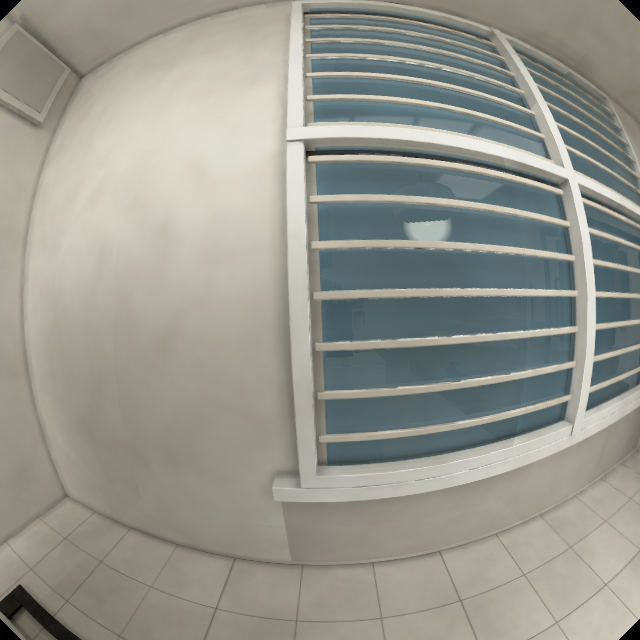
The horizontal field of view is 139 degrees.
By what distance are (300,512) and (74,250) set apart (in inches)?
54.30

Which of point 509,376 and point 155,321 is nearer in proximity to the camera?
point 509,376

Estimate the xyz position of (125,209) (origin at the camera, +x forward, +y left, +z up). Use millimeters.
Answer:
(732, 721, 410)

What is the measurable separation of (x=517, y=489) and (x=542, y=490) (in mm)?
215

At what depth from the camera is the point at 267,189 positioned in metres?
0.72

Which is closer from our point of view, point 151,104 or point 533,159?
point 533,159

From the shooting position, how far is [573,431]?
630 mm

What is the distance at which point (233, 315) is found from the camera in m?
0.74

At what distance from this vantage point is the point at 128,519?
2.635 ft

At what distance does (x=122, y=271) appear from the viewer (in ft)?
2.44

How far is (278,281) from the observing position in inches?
28.68

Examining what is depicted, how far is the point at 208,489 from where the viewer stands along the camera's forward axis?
2.525 ft

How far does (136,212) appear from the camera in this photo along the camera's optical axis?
732 mm

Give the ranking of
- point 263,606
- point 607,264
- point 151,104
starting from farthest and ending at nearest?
point 151,104 → point 607,264 → point 263,606

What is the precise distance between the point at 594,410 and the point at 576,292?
58.6cm

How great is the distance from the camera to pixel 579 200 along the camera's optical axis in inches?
23.21

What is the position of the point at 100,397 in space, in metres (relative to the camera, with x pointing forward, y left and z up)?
(0.770, 0.881, -0.311)

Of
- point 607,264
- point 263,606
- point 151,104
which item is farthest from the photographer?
point 151,104

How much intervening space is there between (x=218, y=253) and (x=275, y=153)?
0.36m

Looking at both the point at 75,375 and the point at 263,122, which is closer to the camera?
the point at 263,122

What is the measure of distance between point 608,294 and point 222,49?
2.00m

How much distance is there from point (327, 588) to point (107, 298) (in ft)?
4.55

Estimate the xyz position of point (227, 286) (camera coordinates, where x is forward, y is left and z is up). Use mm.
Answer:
(733, 270, 98)
